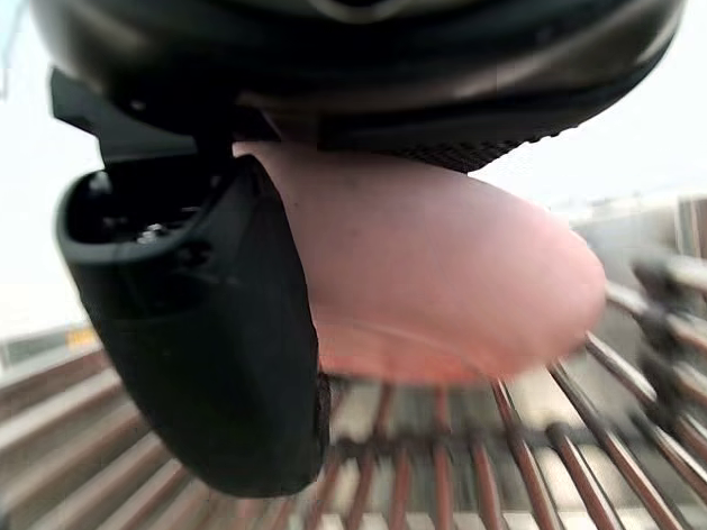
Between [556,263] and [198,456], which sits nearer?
[198,456]

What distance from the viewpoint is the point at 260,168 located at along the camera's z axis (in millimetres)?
61

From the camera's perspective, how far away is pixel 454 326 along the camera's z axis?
3.60 inches

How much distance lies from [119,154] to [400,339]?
0.241 feet

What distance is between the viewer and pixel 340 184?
0.273 ft

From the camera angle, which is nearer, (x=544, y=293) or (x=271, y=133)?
(x=271, y=133)

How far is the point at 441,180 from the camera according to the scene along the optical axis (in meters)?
0.086

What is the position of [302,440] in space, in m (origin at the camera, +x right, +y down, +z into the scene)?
(-0.011, 0.038, 0.072)

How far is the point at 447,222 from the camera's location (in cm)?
8.7

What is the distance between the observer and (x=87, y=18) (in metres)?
0.043

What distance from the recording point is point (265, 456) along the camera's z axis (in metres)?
0.069

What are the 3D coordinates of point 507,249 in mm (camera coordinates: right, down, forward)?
(41, -4, 89)

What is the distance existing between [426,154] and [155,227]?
5.7 centimetres

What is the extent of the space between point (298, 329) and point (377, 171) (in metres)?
0.043

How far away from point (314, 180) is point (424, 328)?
48 millimetres

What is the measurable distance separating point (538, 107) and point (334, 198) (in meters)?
0.046

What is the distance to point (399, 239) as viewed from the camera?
8.6 cm

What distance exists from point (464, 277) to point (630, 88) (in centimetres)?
5.0

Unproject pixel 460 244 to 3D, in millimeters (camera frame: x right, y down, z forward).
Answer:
(28, -5, 87)

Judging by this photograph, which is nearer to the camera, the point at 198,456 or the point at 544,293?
the point at 198,456

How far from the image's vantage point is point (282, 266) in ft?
0.208
